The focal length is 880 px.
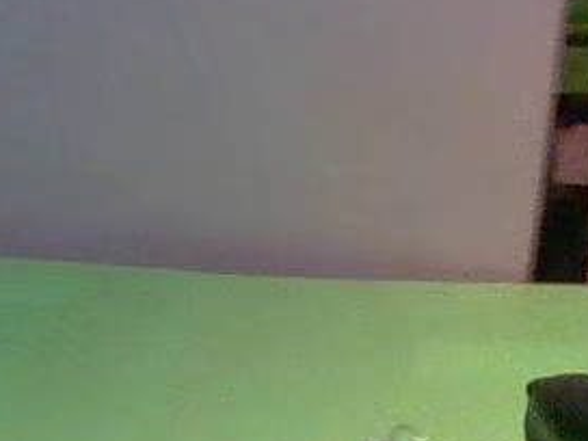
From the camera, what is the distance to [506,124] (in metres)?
0.599

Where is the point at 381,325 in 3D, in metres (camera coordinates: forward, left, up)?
(0.574, -0.056, -0.070)

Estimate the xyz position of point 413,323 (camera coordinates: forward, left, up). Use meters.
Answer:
(0.577, -0.077, -0.068)

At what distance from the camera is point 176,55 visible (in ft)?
2.013

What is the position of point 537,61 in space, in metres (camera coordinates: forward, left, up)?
(0.581, -0.149, 0.096)

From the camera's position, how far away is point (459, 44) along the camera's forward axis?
0.583 m

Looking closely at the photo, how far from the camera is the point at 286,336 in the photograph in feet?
1.845

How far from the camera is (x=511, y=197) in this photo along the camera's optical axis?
61.8 cm

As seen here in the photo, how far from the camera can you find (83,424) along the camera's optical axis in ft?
1.553

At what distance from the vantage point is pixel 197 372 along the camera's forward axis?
0.523 m

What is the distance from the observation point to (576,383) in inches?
3.84

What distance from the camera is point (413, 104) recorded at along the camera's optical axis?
60.2cm
